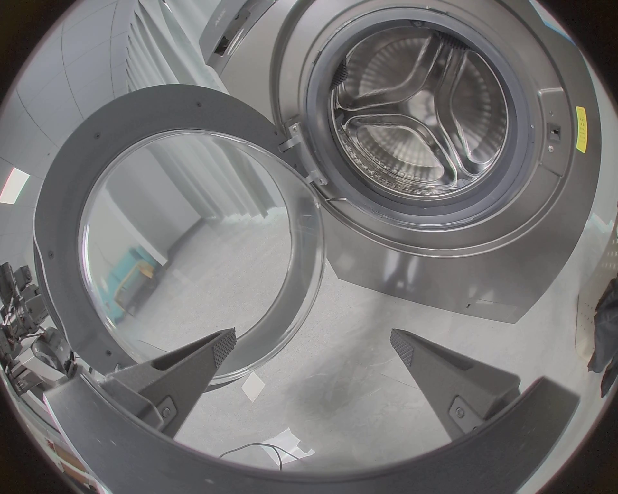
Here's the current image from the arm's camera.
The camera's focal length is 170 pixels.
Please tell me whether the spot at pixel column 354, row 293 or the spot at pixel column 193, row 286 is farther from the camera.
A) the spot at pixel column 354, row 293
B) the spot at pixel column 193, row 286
B
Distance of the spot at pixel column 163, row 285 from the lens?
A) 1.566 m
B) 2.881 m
A
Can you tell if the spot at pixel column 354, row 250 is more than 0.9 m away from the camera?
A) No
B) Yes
A
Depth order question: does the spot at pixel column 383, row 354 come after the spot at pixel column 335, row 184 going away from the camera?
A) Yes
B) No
A
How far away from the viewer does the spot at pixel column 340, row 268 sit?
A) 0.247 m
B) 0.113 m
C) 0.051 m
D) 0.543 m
D
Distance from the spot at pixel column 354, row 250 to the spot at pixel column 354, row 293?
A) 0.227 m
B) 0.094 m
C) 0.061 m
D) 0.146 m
A
